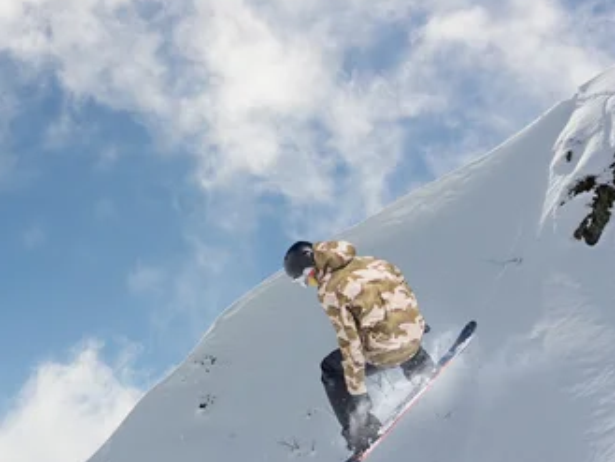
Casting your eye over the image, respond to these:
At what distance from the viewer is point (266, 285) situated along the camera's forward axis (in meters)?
22.5

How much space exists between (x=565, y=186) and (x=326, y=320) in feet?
25.3

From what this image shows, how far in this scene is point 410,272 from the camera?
66.6 ft

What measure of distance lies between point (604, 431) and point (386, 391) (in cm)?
402

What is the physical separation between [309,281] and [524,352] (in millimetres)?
7769

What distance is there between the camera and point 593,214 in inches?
745

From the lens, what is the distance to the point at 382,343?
33.1 feet

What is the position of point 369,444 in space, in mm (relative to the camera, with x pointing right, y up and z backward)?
(945, -3287, -10378)

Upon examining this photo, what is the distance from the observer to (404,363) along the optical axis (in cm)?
1124

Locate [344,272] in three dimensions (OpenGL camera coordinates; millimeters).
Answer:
(508, -592, -9580)

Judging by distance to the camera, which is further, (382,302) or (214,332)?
(214,332)

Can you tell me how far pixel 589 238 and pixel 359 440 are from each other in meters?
10.5

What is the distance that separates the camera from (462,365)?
1570 centimetres

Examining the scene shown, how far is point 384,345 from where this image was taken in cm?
1012

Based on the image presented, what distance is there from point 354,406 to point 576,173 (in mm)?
13146

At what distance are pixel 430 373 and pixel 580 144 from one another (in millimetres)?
13405

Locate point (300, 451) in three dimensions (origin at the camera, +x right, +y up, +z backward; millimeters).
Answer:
(-160, -5117, -15395)

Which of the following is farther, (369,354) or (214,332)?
(214,332)

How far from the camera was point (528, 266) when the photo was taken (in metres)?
18.3

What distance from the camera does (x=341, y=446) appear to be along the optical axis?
50.4 ft
